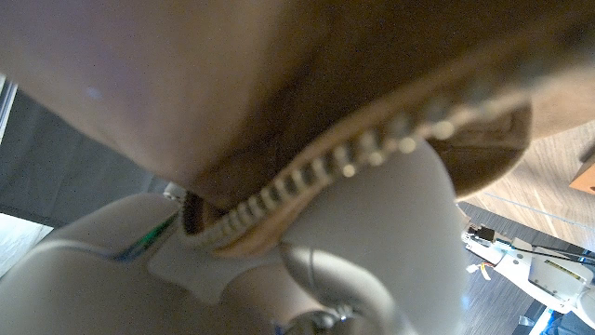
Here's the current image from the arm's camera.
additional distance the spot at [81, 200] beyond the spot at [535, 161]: 35.2cm
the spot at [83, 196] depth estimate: 77.2cm
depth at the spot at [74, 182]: 75.0cm
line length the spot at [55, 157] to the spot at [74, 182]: 9.5cm
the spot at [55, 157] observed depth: 70.6cm
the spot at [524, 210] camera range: 69.5cm
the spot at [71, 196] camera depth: 75.7cm
